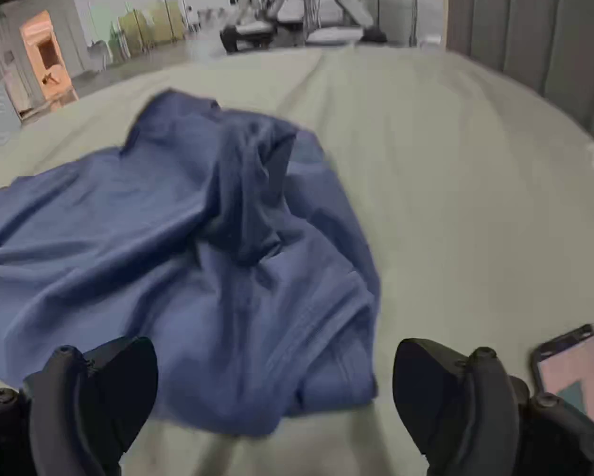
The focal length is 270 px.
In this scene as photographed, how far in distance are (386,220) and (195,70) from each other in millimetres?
717

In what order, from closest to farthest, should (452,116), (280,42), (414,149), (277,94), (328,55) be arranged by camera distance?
(414,149) → (452,116) → (277,94) → (328,55) → (280,42)

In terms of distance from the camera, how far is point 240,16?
2609 millimetres

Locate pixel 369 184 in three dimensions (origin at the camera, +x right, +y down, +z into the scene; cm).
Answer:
(6.6, -4.8, 23.5)

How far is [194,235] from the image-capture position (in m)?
0.184

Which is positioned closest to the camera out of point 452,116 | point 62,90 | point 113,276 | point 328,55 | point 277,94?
point 113,276

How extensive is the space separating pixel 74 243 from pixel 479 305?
338 mm

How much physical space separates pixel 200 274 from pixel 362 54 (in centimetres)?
75.2

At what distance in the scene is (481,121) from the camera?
0.320m

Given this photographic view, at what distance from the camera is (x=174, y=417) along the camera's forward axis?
123mm

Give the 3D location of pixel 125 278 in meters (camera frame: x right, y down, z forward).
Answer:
(-0.147, 0.037, 0.199)

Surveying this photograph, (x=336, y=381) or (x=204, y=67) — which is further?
(x=204, y=67)

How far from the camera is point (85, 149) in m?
0.346

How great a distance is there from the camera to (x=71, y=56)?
12.437 ft

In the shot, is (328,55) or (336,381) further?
(328,55)

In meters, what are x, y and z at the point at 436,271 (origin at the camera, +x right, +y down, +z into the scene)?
(0.098, 0.024, 0.173)

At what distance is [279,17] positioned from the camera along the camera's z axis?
3.356 metres

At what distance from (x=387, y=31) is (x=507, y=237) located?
385.2 cm

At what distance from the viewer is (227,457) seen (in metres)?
0.106

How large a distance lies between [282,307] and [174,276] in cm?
7.7

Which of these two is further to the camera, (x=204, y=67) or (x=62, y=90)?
(x=62, y=90)

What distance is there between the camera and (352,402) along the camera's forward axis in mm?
122

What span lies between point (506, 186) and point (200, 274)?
30.3 centimetres
